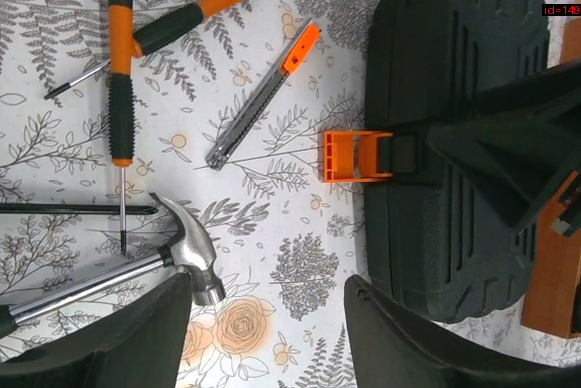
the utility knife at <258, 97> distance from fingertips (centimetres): 14.7
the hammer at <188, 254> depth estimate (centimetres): 22.3
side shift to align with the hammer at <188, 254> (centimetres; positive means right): -4.6
